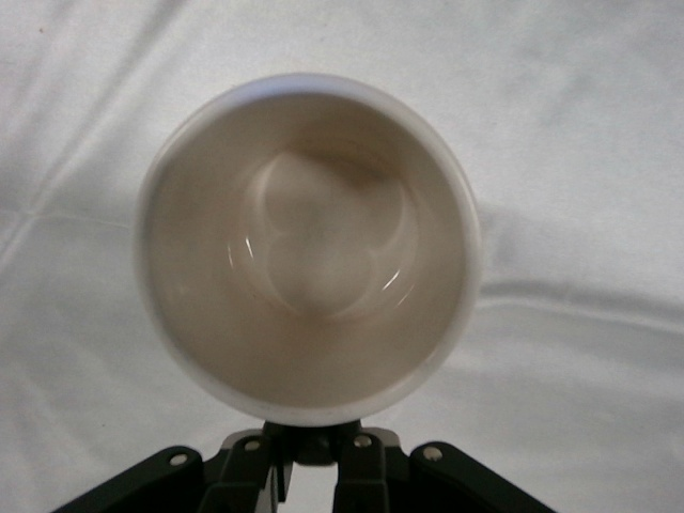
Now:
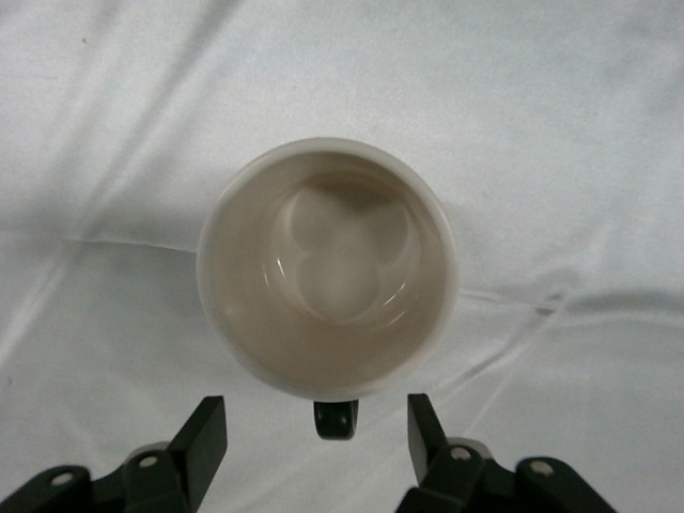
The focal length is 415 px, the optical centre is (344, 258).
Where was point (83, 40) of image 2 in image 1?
[40, 30]
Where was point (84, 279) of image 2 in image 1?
[40, 250]
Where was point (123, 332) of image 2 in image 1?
[74, 300]
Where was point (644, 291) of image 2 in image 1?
[531, 280]
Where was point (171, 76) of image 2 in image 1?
[122, 69]
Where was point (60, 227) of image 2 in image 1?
[17, 201]
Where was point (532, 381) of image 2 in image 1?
hidden
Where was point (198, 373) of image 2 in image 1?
[141, 339]
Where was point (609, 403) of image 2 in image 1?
[498, 376]
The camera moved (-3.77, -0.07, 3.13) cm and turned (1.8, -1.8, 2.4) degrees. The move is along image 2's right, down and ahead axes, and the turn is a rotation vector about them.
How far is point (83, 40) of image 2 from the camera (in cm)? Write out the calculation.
In image 1: (40, 30)
Lens distortion: small
With the camera's turn undone = (40, 30) rotated by (-1.8, 1.8, -2.4) degrees = (56, 64)
Parallax in x = 56 - 83 = -27 px
Pixels from centre = 56 - 344 = -288 px
Depth = (focal length * move right - pixels from centre * move ahead) / parallax = (415 * (-3.77) - (-288) * 3.13) / (-27) = (-1564.55 - (-901.44)) / (-27) = -663.11 / (-27) = 24.6 cm
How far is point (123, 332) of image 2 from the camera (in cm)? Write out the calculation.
In image 1: (74, 300)
Lens distortion: small
With the camera's turn undone = (74, 300) rotated by (-1.8, 1.8, -2.4) degrees = (93, 323)
Parallax in x = 93 - 123 = -30 px
Pixels from centre = 93 - 344 = -251 px
Depth = (focal length * move right - pixels from centre * move ahead) / parallax = (415 * (-3.77) - (-251) * 3.13) / (-30) = (-1564.55 - (-785.63)) / (-30) = -778.92 / (-30) = 26.0 cm
